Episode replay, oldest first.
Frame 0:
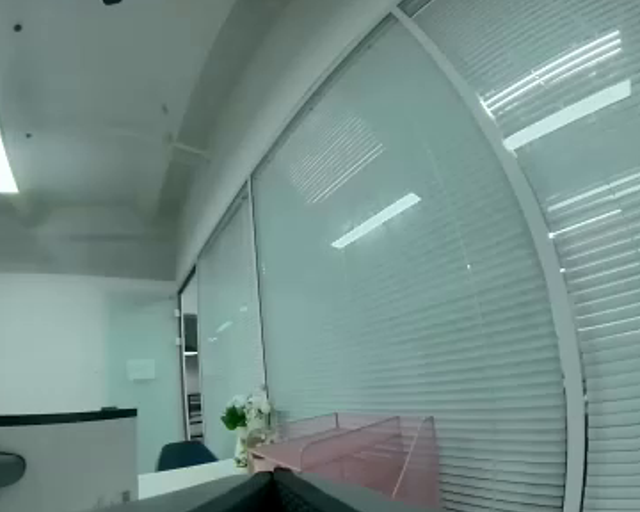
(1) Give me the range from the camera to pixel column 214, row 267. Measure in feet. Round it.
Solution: It's roughly 7 feet from the lens.
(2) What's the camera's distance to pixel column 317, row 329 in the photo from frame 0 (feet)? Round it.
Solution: About 3 feet from the camera.
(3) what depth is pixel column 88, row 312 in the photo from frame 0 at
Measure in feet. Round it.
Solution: I'd say 7 feet.
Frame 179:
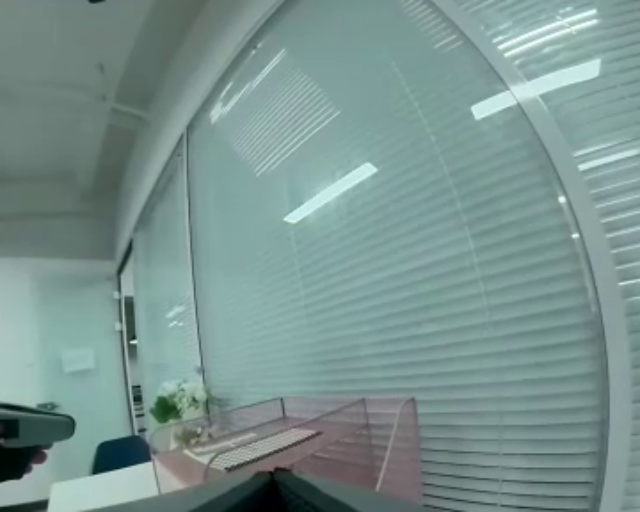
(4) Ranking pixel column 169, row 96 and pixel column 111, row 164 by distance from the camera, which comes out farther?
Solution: The farther one is pixel column 111, row 164.
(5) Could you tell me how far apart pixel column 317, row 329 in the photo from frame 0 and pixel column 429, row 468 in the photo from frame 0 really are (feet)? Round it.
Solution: They're about 2 feet apart.
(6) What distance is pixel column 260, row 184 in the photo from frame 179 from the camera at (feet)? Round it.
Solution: Estimated at 3 feet.
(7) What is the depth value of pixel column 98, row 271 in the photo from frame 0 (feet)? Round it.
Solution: It's roughly 8 feet from the lens.
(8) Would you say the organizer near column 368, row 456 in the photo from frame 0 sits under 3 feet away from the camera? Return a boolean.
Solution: True
